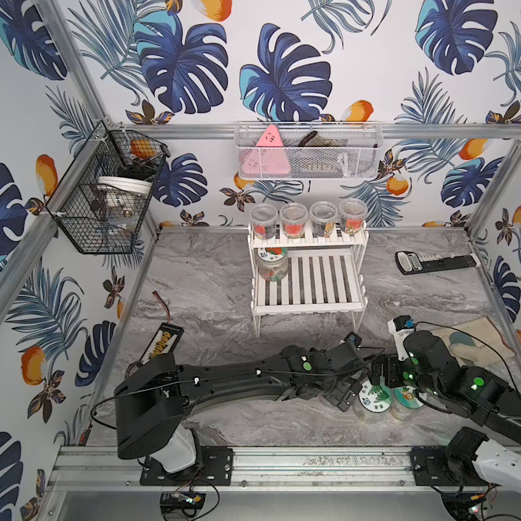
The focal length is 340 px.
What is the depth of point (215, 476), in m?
0.744
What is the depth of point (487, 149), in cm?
102.3
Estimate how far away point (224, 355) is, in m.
0.936
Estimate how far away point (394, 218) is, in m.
1.255
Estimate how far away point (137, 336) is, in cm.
98.1
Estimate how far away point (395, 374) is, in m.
0.700
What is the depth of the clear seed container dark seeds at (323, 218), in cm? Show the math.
True size ≈ 8.6 cm
Edge pixels: (323, 201), (323, 236)
Size in the image = 236 - 201 = 35 px
Distance = focal length * true size / size in the image = 340 * 8.6 / 35 = 83.5 cm
